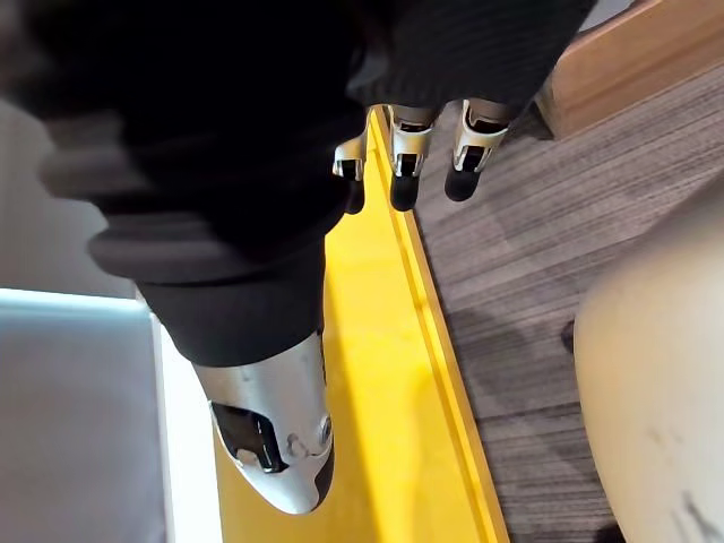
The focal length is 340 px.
Question: Need depth of the surface at (x=48, y=477) from the camera. [inches] Just the number.
Answer: 23.3

Question: So which is further, the surface at (x=97, y=341) or the surface at (x=336, y=517)?
Answer: surface at (x=97, y=341)

Question: Which is farther out, the surface at (x=138, y=307) or the surface at (x=654, y=34)?
Answer: surface at (x=138, y=307)

Question: How much is the distance from the surface at (x=381, y=359) to the surface at (x=654, y=34)? [inches] Just the number.
Answer: 20.3

